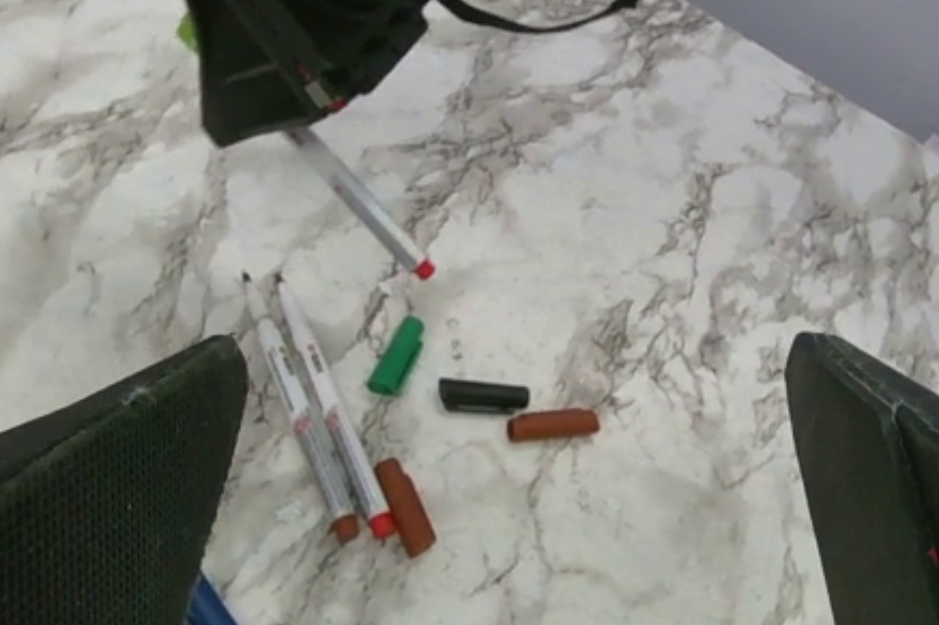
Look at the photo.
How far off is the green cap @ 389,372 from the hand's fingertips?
About 10.9 in from the green cap @ 389,372.
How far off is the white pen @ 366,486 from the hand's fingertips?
About 10.0 in from the white pen @ 366,486.
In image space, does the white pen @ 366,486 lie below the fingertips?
Yes.
